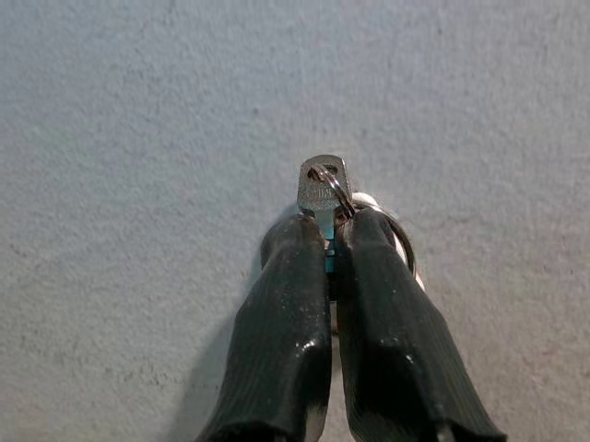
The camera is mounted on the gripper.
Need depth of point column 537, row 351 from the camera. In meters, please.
0.109 m.

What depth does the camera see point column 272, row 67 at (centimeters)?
11.6 cm.

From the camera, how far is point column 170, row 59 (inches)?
4.9 in.

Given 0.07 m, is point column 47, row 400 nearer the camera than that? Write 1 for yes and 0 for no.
0

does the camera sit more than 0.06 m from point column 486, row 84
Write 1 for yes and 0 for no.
1

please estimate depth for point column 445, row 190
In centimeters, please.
10.8 cm.

